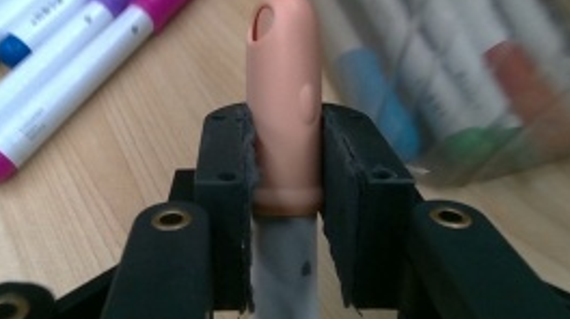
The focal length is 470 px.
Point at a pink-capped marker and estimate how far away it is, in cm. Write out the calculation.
Location: (22, 134)
Opposite edges: (78, 54), (104, 80)
Size in pixels = sqrt((104 - 78)**2 + (80 - 54)**2) = 37 px
Actual size ~ 1.4 cm
Depth = focal length * actual size / size in pixels = 470 * 1.4 / 37 = 17.8 cm
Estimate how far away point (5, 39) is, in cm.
19.2
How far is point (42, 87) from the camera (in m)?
0.18
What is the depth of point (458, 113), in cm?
13.2
